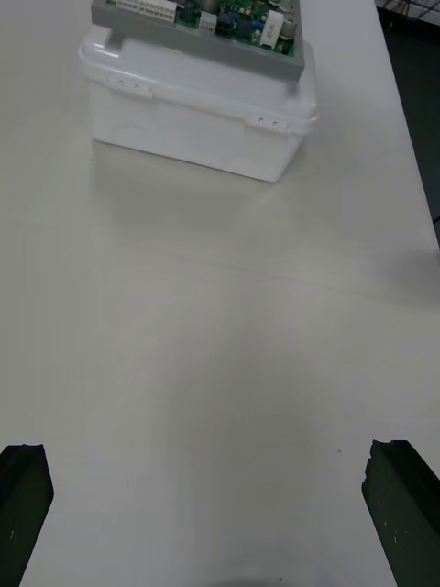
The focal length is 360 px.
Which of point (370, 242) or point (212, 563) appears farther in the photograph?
point (370, 242)

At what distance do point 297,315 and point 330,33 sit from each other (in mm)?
653

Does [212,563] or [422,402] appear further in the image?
[422,402]

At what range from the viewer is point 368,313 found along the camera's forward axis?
40.8cm

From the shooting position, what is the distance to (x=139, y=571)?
0.832 ft

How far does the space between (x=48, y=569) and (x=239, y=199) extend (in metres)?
0.39

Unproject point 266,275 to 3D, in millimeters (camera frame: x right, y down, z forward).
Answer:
(55, -18, 399)

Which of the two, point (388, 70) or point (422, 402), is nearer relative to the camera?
point (422, 402)

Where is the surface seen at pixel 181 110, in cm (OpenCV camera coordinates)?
(-3.8, -19.4, 38.1)

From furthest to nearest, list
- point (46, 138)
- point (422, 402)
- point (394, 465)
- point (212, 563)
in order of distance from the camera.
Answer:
point (46, 138), point (422, 402), point (212, 563), point (394, 465)

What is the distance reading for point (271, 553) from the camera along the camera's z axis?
27.8 centimetres

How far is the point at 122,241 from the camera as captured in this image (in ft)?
1.24

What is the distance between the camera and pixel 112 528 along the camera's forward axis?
262 mm

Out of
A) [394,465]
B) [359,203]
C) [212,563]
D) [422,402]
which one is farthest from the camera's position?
[359,203]

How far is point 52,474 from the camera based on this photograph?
10.59 inches

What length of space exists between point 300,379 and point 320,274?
0.13 metres

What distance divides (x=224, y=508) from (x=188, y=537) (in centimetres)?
3.4

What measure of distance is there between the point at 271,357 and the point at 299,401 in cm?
4.8

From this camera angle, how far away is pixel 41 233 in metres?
0.36

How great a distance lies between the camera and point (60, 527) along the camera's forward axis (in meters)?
0.26

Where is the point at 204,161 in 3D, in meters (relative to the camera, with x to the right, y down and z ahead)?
(-0.015, -0.162, 0.447)

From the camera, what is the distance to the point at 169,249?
1.268ft

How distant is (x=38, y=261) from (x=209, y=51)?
0.25 meters
